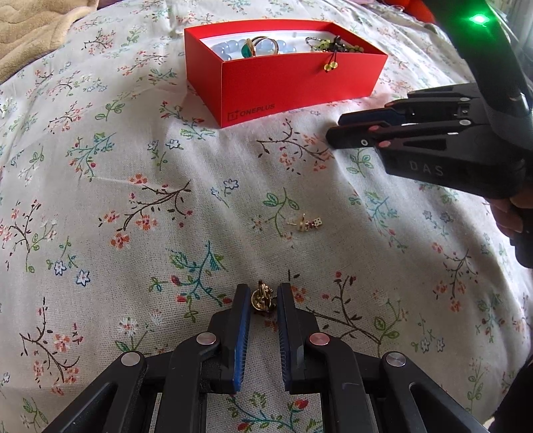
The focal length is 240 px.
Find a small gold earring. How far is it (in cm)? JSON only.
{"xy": [263, 296], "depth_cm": 11.7}
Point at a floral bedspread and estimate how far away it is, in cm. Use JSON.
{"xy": [99, 200], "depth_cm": 12.6}
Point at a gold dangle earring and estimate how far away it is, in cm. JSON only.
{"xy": [308, 224], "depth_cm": 14.3}
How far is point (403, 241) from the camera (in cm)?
14.4
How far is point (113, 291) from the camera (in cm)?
10.4
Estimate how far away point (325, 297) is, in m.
0.124
